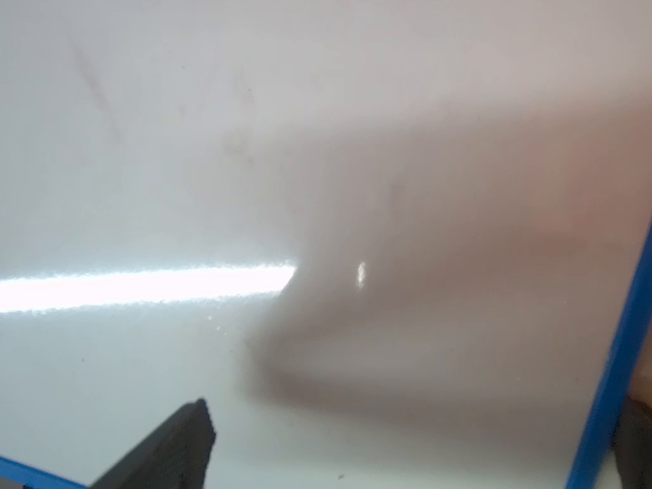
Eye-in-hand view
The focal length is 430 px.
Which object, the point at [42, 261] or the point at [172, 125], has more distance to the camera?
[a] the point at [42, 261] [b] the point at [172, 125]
[a] the point at [42, 261]
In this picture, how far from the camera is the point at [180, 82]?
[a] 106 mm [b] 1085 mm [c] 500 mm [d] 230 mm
[a] 106 mm
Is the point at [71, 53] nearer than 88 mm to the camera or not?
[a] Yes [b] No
[b] No
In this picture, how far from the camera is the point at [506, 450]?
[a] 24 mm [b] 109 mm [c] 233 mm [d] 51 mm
[b] 109 mm
